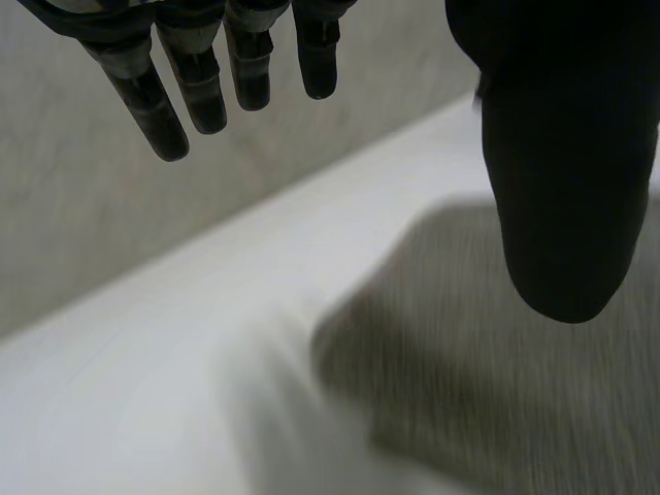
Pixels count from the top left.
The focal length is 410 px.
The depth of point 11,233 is 56 cm.
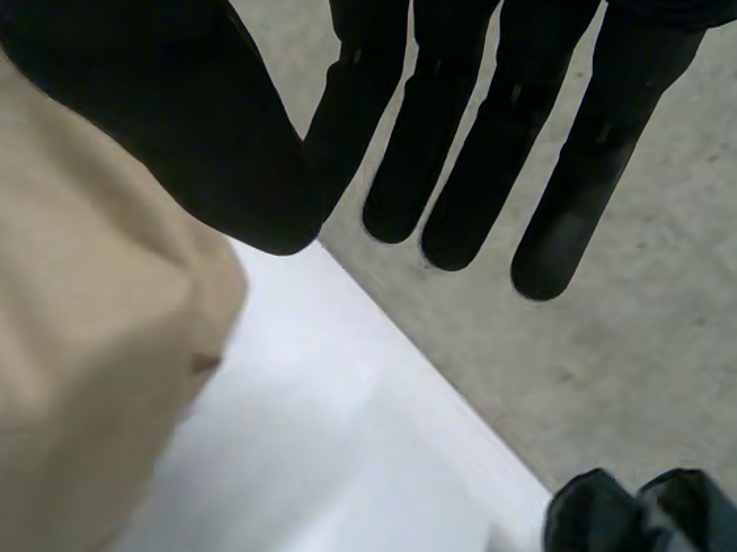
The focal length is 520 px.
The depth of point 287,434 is 32 cm.
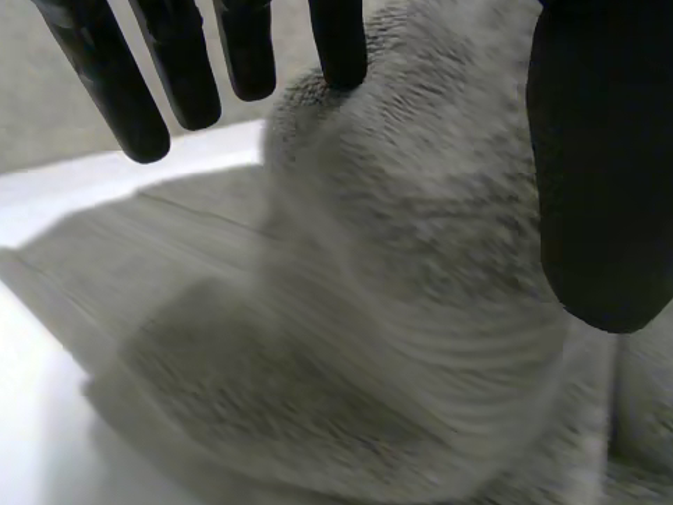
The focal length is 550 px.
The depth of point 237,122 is 73 cm.
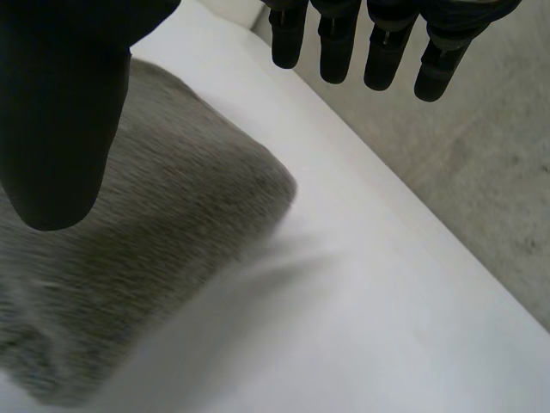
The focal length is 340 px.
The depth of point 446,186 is 61 cm.
